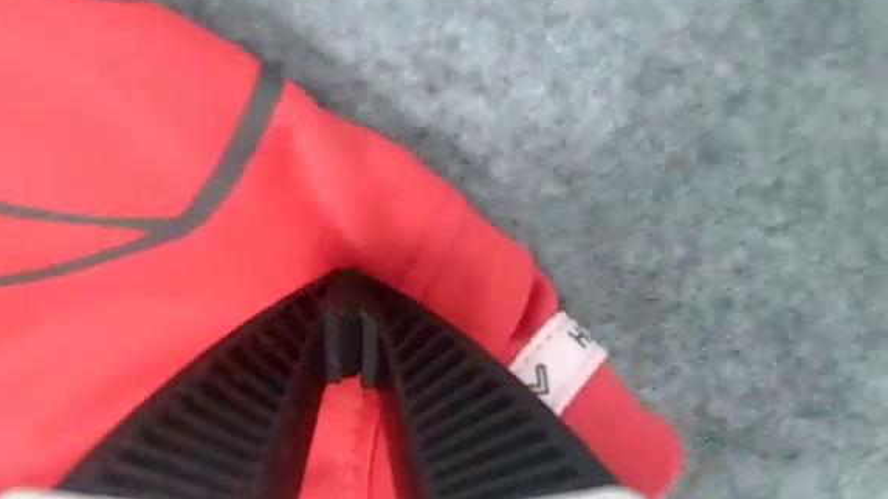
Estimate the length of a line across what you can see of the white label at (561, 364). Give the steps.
True size: about 1.1 cm
Edge pixels: (531, 339), (585, 383)
Apparent size = sqrt((585 - 531)^2 + (383 - 339)^2) = 70 px
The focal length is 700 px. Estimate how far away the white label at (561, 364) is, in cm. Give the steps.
Depth = focal length * true size / apparent size = 700 * 1.1 / 70 = 11.0 cm
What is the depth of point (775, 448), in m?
0.140
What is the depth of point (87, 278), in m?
0.108
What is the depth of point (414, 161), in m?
0.108
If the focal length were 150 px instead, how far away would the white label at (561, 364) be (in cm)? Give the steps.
Depth = focal length * true size / apparent size = 150 * 1.1 / 70 = 2.4 cm
